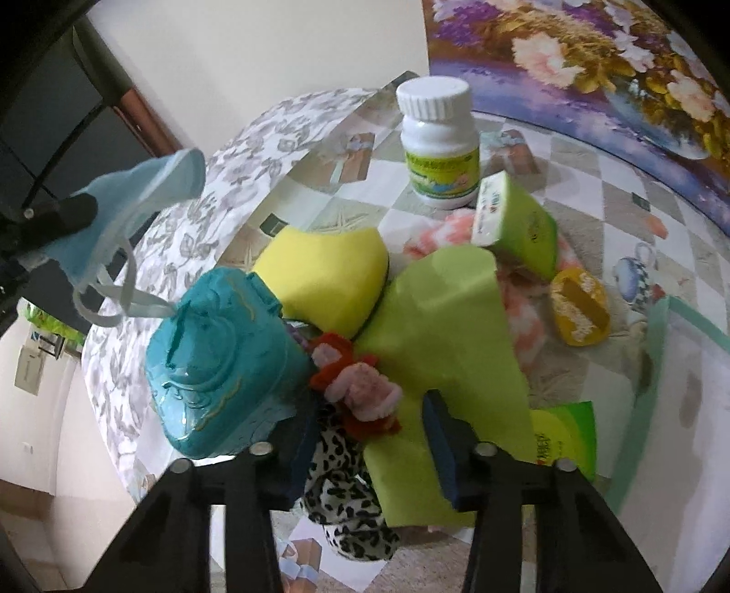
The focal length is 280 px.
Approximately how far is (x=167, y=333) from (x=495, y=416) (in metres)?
0.163

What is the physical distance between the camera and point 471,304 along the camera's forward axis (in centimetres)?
11.9

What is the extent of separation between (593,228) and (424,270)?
0.172 meters

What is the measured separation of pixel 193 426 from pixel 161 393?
0.030 metres

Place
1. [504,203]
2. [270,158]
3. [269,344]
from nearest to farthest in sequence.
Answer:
[269,344]
[504,203]
[270,158]

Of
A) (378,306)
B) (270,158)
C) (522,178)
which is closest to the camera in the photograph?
(378,306)

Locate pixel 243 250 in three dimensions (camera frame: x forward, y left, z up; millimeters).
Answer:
(233, 116, 66)

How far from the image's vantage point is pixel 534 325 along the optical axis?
0.134 meters

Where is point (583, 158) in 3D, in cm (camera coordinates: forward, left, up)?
(20.2, -23.7, 18.1)

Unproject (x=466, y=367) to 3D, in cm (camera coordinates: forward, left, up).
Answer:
(11.6, -4.2, -2.0)

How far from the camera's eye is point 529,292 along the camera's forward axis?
16.6 centimetres

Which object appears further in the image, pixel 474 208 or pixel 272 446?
pixel 474 208

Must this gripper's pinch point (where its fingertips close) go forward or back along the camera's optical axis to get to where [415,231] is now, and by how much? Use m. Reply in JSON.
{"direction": "forward", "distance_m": 0.083}

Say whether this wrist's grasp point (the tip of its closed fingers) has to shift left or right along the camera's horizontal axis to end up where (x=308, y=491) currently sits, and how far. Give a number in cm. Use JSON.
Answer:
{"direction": "left", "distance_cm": 2.8}

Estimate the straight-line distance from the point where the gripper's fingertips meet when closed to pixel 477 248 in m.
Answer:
0.091

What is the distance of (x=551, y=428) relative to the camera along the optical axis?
0.374ft

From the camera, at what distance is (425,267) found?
14.3cm

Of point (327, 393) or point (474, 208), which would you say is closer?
point (327, 393)

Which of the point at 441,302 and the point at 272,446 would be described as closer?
the point at 272,446

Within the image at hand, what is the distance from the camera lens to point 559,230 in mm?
180

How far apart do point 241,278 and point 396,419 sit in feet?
0.321

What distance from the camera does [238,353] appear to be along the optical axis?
101 millimetres

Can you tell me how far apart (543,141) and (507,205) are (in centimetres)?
21.5

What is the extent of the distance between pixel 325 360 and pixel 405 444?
0.167 ft

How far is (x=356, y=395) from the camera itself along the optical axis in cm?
10.8

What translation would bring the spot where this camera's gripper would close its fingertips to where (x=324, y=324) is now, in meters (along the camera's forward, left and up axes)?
(0.026, 0.027, 0.035)

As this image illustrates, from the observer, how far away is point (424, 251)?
0.503 feet
